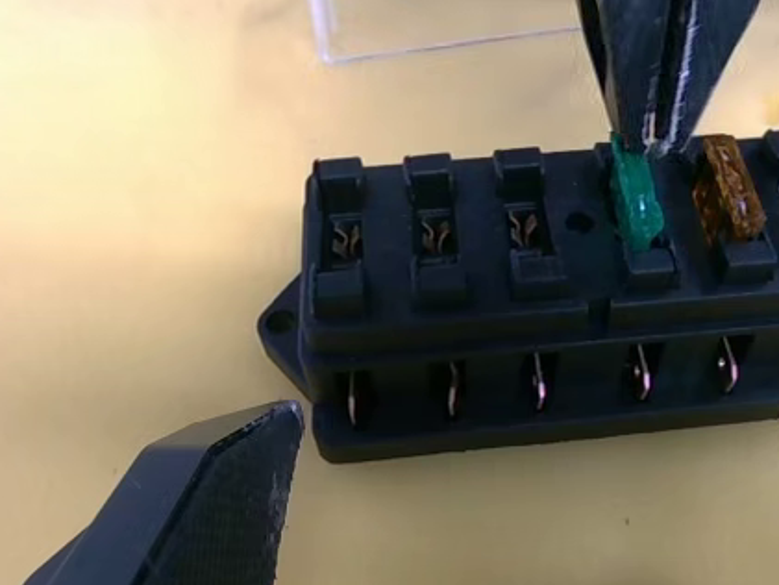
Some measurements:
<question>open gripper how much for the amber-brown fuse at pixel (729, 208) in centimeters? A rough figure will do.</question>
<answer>1 cm</answer>
